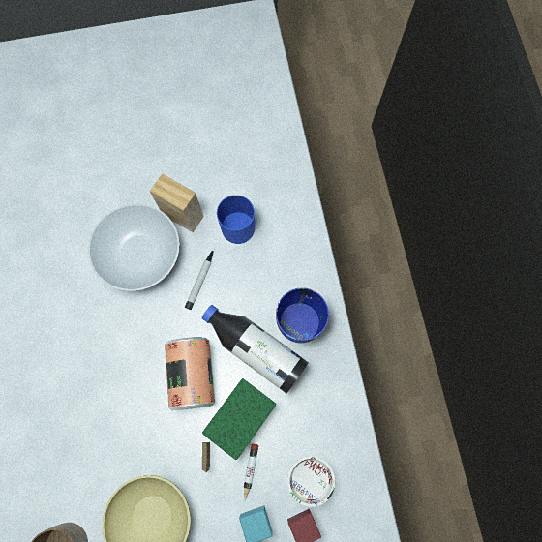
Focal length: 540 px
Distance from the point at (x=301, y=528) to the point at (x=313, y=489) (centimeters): 6.7
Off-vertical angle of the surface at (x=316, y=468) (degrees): 89
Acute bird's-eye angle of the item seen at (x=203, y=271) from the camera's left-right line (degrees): 69
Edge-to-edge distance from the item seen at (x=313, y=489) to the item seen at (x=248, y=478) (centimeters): 5.5
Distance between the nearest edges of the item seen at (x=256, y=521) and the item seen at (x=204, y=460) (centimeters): 8.4
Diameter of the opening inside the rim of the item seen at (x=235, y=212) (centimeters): 6.1
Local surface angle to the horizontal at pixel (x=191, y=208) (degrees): 89
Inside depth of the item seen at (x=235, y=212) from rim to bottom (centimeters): 7.6
